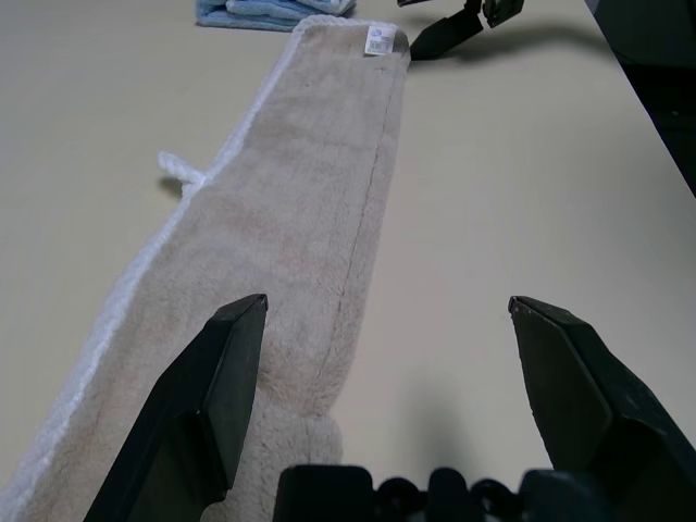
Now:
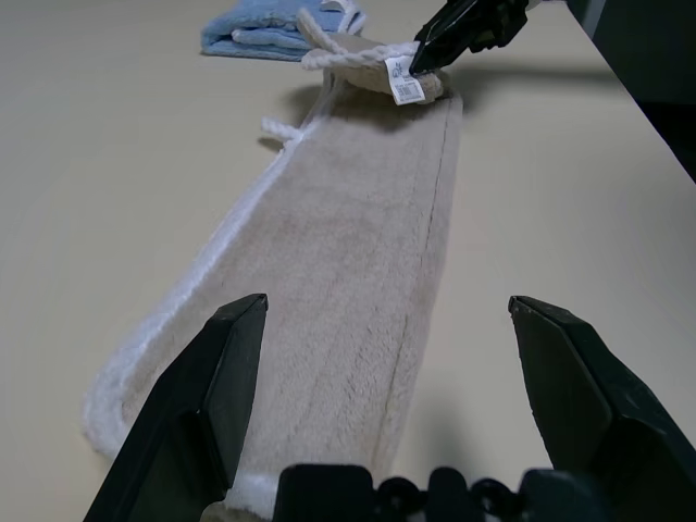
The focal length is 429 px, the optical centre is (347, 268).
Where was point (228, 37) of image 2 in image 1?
[223, 7]
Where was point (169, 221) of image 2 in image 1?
[163, 209]
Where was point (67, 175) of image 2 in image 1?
[60, 160]
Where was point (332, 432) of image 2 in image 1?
[326, 430]
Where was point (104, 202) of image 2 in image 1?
[98, 189]
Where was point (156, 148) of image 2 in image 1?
[148, 130]
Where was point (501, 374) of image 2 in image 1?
[496, 370]
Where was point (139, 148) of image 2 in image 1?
[132, 130]
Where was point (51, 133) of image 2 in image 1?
[41, 114]
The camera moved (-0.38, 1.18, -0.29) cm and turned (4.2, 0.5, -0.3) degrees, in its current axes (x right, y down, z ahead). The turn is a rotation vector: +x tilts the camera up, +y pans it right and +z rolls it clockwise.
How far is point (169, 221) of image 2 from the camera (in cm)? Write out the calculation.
Same point in image 1: (163, 209)
Lens distortion: small
Without the rotation = (163, 209) rotated by (-4.2, -0.5, 0.3) degrees = (160, 240)
Disparity in y = 240 - 221 = 19 px
Pixels from centre = 240 - 268 = -28 px
Depth = (focal length × move down - pixels from centre × move ahead) / disparity = (429 × 1.18 - (-28) × (-0.29)) / 19 = (506.22 - 8.12) / 19 = 498.1 / 19 = 26.2 cm
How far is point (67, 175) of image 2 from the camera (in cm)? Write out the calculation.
Same point in image 1: (60, 160)
Lens distortion: small
Without the rotation = (60, 160) rotated by (-4.2, -0.5, 0.3) degrees = (60, 191)
Disparity in y = 191 - 175 = 16 px
Pixels from centre = 191 - 268 = -77 px
Depth = (focal length × move down - pixels from centre × move ahead) / disparity = (429 × 1.18 - (-77) × (-0.29)) / 16 = (506.22 - 22.33) / 16 = 483.89 / 16 = 30.2 cm
